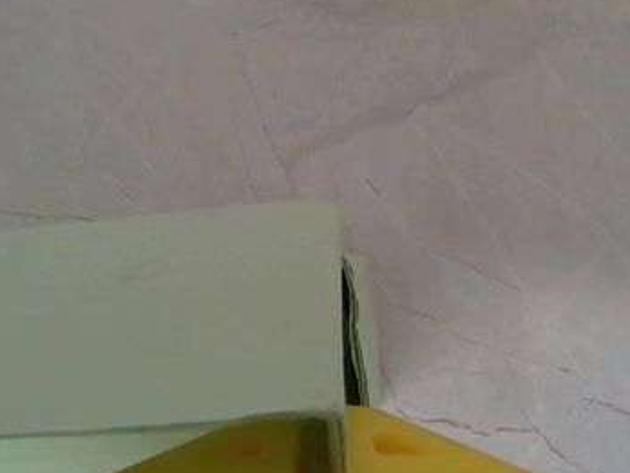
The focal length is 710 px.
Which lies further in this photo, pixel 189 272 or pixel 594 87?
pixel 594 87

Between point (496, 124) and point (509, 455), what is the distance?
0.087 meters

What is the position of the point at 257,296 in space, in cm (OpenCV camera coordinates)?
(-0.6, 0.6, 7.9)

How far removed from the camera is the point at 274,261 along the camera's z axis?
85 mm

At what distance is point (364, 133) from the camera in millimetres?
197

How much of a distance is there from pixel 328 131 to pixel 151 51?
0.059 m

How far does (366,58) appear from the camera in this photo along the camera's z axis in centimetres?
19.7

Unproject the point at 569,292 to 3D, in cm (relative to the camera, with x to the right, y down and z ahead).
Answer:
(6.7, 1.4, 18.8)

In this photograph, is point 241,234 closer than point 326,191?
Yes

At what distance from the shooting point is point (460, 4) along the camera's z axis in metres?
0.193

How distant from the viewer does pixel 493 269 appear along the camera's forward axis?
192 mm

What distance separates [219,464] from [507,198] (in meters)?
0.134

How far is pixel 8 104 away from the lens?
0.214m

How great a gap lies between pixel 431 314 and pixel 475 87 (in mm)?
63

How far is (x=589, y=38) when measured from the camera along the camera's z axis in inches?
7.39

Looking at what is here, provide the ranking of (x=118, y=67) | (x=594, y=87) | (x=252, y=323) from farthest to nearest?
(x=118, y=67)
(x=594, y=87)
(x=252, y=323)

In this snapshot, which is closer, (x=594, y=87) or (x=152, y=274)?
(x=152, y=274)

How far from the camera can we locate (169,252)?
8.6 centimetres

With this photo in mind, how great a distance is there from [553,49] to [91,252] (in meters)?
0.147

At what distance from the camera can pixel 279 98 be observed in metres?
0.201

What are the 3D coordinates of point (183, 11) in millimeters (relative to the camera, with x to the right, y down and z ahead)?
(-39, -66, 205)

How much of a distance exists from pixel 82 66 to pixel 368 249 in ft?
0.334

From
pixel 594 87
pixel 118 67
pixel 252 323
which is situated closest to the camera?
pixel 252 323
